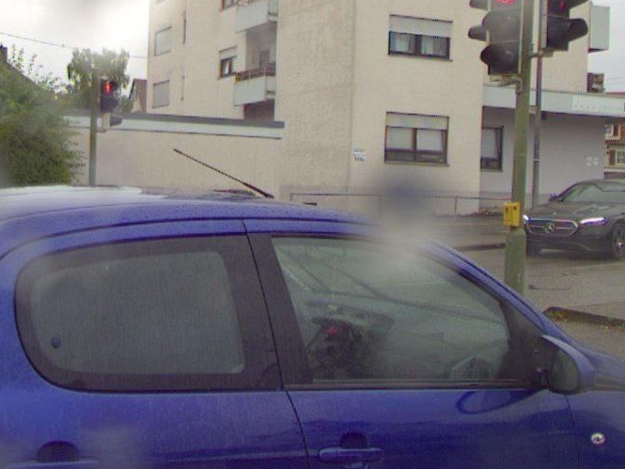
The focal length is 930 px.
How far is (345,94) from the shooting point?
29907mm

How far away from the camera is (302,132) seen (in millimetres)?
32159

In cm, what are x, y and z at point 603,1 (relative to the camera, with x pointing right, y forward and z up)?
(1073, 3758, 852)

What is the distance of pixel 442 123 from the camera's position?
31.8m

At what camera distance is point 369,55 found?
30252 mm

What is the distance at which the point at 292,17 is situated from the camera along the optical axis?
32854mm

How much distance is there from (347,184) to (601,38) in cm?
1351

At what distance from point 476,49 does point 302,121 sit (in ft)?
79.3

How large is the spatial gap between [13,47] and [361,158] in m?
14.3

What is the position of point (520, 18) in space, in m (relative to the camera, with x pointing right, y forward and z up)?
(1.73, 8.40, 1.79)

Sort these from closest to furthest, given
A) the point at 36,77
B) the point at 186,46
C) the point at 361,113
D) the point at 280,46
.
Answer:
1. the point at 36,77
2. the point at 361,113
3. the point at 280,46
4. the point at 186,46

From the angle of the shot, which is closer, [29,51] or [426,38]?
[29,51]

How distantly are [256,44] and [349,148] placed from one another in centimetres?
854

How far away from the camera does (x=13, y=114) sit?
16114mm

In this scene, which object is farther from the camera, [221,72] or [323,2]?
[221,72]

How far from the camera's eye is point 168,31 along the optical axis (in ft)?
157

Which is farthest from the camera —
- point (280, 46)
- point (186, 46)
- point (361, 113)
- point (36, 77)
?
point (186, 46)

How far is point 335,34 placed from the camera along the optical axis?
99.8 feet

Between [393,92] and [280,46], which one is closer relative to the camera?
[393,92]

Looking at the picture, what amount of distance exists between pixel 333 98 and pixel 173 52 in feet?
62.5

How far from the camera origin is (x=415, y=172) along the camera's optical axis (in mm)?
31351

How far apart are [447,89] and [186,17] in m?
14.2

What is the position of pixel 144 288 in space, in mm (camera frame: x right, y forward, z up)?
(-548, 2972, -168)
